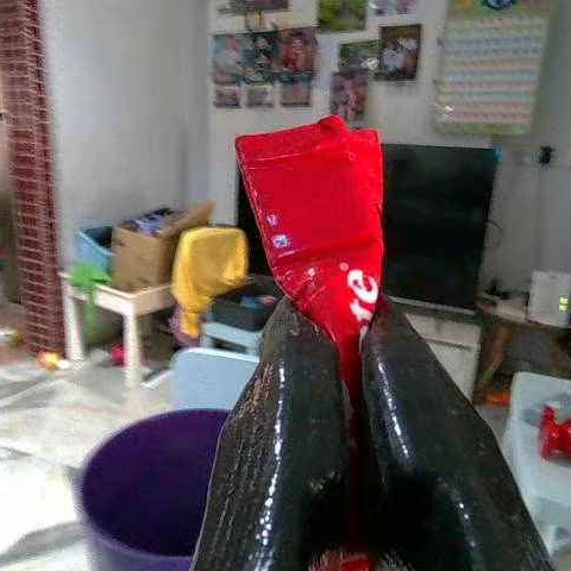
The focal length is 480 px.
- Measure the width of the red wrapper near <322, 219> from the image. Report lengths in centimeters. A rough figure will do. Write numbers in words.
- Two centimetres
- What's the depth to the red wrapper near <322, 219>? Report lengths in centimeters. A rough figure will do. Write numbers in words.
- Nine centimetres
